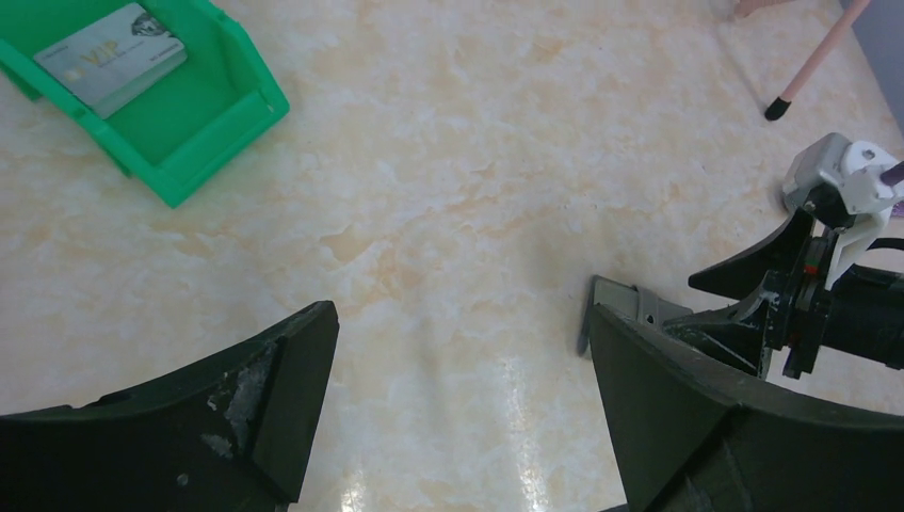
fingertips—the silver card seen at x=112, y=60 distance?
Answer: 36.9cm.
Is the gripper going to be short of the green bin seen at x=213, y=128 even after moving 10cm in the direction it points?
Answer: Yes.
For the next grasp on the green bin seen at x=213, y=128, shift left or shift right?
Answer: Left.
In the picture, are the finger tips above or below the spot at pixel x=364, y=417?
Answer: Above.
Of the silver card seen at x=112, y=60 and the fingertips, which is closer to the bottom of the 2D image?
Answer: The fingertips.
